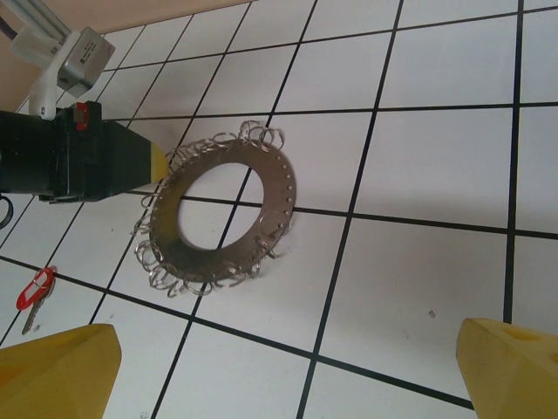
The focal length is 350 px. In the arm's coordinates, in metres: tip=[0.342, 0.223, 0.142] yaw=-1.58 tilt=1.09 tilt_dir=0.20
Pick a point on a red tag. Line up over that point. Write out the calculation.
Red tag: pixel (41, 283)
Going straight down, the gripper lands at: (369, 391)
Error right in the picture ≈ -0.305 m
Error up in the picture ≈ 0.108 m
Picture right, in the arm's axes = (cos(yaw), sin(yaw)) = (cos(-1.58), sin(-1.58)) = (-0.009, -1.000)
Picture up, in the arm's axes = (-sin(yaw), cos(yaw)) = (1.000, -0.009)
Move = error right × picture right + error up × picture up = -0.305 × (-0.009, -1.000) + 0.108 × (1.000, -0.009) = (0.111, 0.304) m
Goal = tip + move = (0.342, 0.223) + (0.111, 0.304) = (0.453, 0.527) m
Length of the move = √(0.111² + 0.304²) = 0.324 m
Lined up already (within 0.02 m)? 0.324 ≥ 0.02, so no
